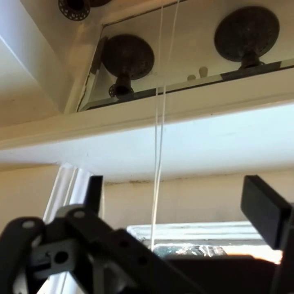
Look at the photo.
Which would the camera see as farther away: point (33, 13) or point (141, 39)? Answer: Point (141, 39), I'd say.
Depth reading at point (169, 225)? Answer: About 11.0 in from the camera.
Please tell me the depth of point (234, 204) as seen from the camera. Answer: The depth is 10.7 in.
